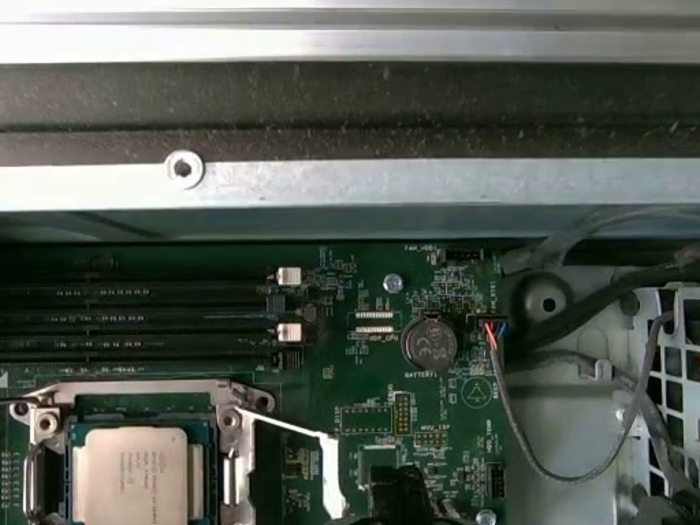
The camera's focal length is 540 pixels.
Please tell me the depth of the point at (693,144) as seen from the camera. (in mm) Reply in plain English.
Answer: The range from the camera to the point at (693,144) is 71 mm.
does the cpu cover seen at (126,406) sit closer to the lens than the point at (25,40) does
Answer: yes
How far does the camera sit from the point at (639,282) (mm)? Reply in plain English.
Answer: Measured from the camera, the point at (639,282) is 228 mm away.
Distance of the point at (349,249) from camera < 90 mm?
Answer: no
